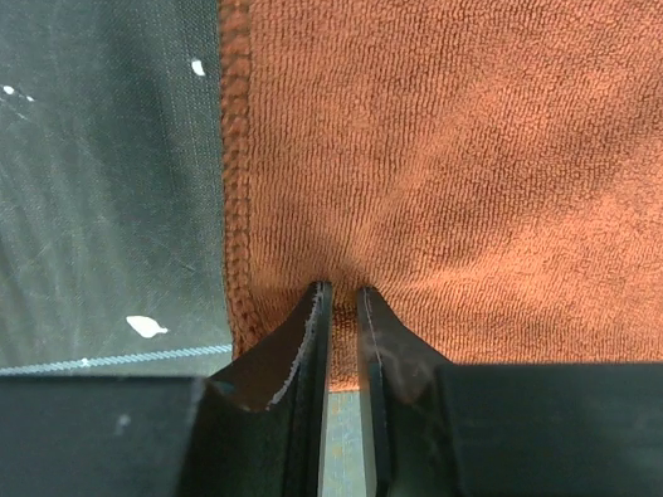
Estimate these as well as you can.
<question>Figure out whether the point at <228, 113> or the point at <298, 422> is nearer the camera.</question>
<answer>point at <298, 422></answer>
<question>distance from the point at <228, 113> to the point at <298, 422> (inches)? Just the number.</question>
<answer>3.0</answer>
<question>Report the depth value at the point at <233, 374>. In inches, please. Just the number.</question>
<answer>3.3</answer>
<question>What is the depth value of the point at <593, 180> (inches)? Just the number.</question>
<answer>5.1</answer>
